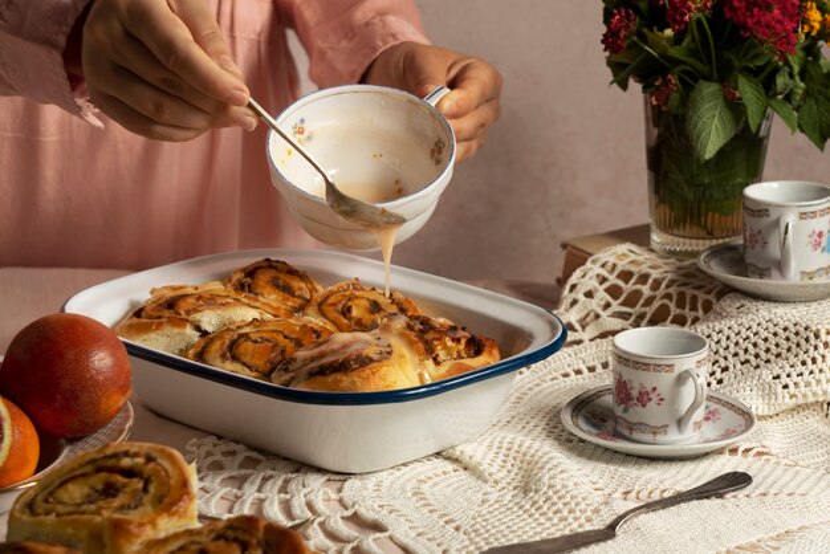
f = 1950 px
[INFO] z offset the glass vase at (698, 183) from the floral saucer at (602, 432): 22.7 centimeters.
[INFO] camera-to-rolled pastry slice at (192, 314) distance: 117.5 centimeters.
[INFO] the metal spoon at (332, 190) camera distance: 116.8 centimeters.
[INFO] depth of the baked rolls in dish at (306, 330): 115.6 centimeters.
[INFO] camera range to the surface at (541, 28): 187.6 centimeters.
[INFO] the white baking dish at (334, 412) camera distance: 107.2 centimeters.
[INFO] the surface at (588, 416) camera depth: 118.4 centimeters.
